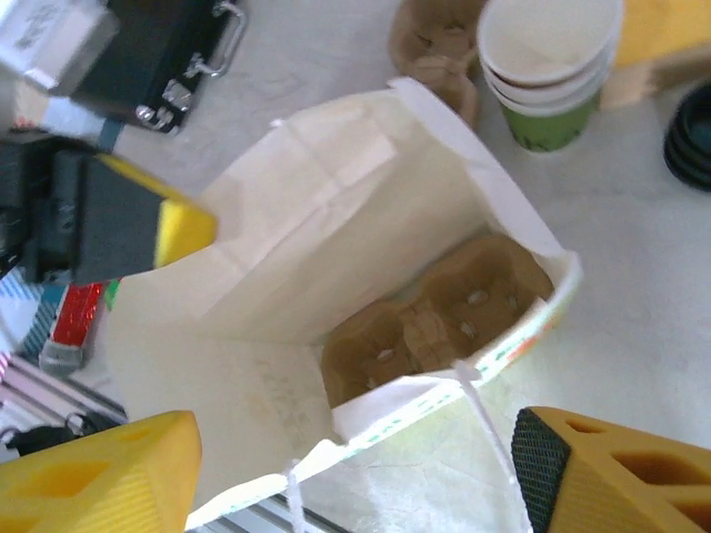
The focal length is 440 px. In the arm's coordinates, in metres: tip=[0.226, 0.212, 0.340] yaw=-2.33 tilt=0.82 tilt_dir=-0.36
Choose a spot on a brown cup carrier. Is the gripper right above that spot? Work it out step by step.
Brown cup carrier: at (478, 291)
Where the gripper would land: (499, 400)
Gap right in the picture ≈ -0.007 m
Gap up in the picture ≈ 0.093 m
Picture right, in the arm's axes = (cos(yaw), sin(yaw)) = (cos(-2.33), sin(-2.33)) = (-0.688, -0.725)
Picture up, in the arm's axes = (-sin(yaw), cos(yaw)) = (0.725, -0.688)
Move = gap right × picture right + gap up × picture up = -0.007 × (-0.688, -0.725) + 0.093 × (0.725, -0.688) = (0.072, -0.059) m
Goal = tip + move = (0.226, 0.212) + (0.072, -0.059) = (0.298, 0.153) m
Length of the move = √(0.072² + (-0.059)²) = 0.093 m
Lined up (within 0.02 m)? 0.093 ≥ 0.02, so no
